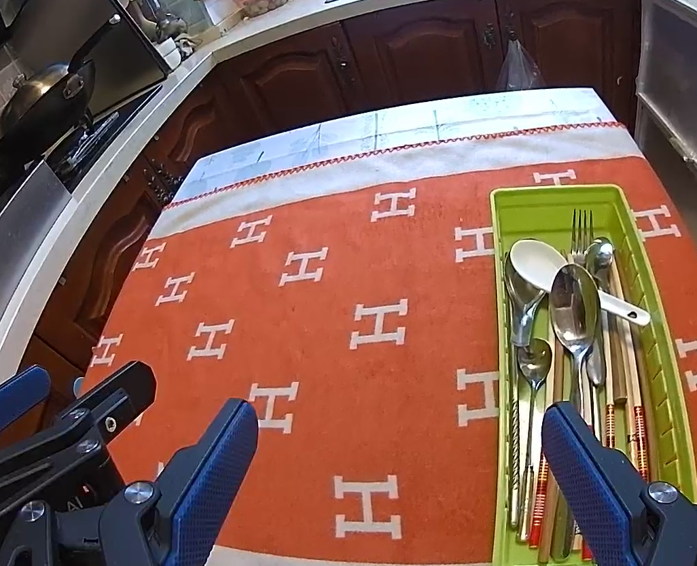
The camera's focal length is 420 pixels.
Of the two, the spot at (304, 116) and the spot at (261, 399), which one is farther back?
spot at (304, 116)
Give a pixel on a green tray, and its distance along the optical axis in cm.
(671, 380), 19.7 centimeters
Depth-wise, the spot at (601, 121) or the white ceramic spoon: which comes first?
white ceramic spoon
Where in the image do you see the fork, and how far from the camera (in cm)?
(583, 230), 32.5 centimeters
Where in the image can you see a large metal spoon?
(575, 305)
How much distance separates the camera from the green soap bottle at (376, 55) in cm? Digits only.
green soap bottle not visible
